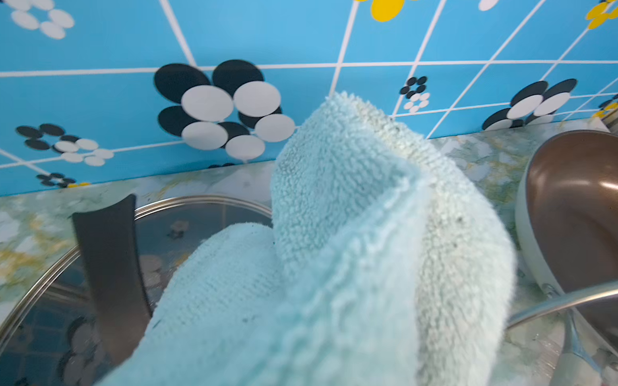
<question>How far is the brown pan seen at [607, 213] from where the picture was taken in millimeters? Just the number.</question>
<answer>398</answer>
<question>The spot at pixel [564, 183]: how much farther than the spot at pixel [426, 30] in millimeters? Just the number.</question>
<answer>131</answer>
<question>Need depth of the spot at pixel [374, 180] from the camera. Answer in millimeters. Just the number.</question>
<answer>61</answer>
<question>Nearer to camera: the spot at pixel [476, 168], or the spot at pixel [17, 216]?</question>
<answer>spot at pixel [17, 216]</answer>
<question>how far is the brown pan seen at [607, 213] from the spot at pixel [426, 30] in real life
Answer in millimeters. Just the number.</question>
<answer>405</answer>
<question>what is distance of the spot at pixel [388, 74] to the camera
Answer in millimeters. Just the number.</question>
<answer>322</answer>
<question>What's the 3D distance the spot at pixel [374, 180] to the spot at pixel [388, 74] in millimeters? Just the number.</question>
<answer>308</answer>
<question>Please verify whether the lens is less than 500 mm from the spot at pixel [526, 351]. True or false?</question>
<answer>true</answer>
